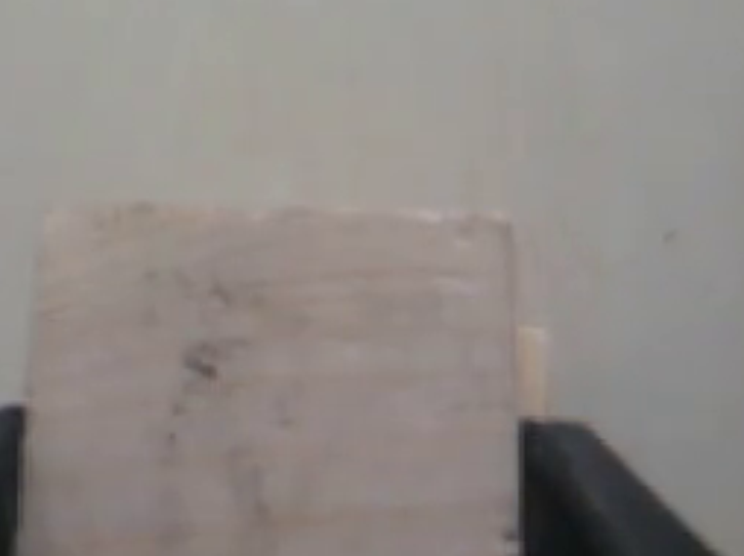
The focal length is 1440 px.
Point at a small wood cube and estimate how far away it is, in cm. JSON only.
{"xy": [268, 490], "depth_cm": 10.1}
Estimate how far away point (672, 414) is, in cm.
35.1
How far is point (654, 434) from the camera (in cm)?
35.0
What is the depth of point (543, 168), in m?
0.373
